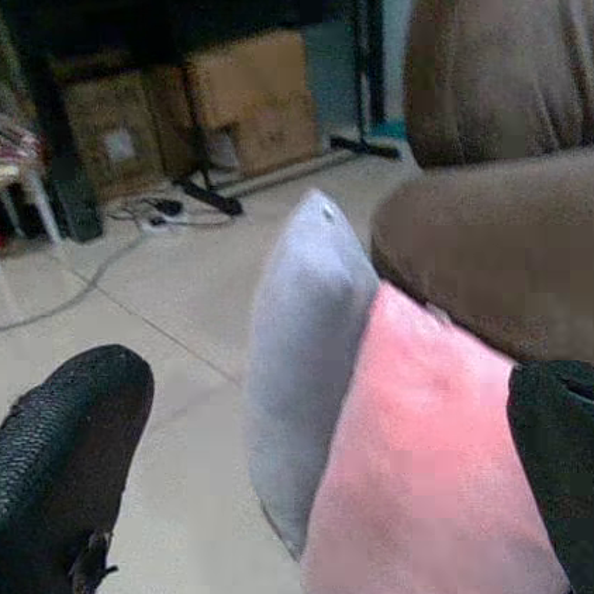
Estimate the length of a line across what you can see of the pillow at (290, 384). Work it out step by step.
Actual span: about 36.9 cm
Edges: (259, 495), (340, 211)
Span in pixels = sqrt((340 - 259)^2 + (495 - 211)^2) = 295 px
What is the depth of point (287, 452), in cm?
66.6
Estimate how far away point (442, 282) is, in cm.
54.0
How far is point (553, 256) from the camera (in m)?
0.485
